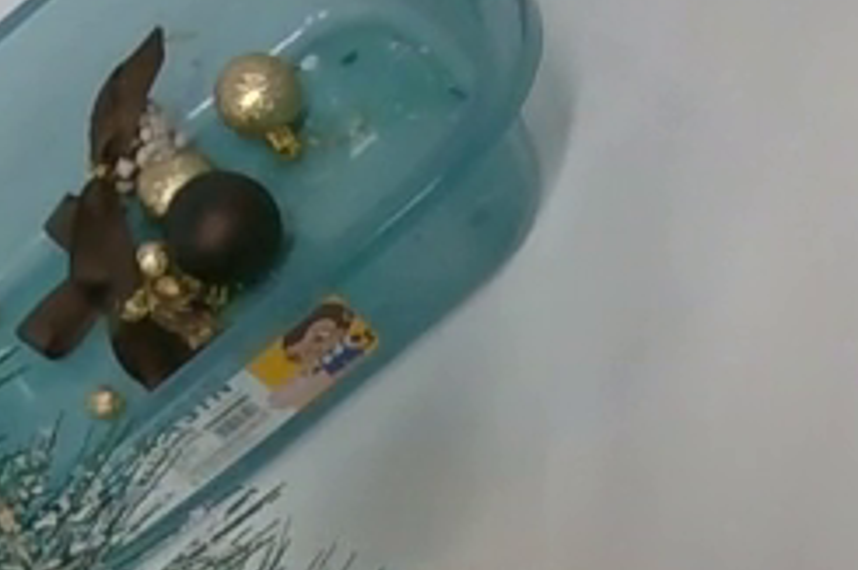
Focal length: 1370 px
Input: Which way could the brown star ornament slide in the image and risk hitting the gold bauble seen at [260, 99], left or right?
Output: right
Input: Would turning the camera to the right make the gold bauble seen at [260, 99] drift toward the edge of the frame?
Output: yes
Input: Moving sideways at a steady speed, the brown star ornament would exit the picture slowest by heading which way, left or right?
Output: right
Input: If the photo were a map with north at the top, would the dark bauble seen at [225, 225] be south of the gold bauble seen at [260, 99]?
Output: yes
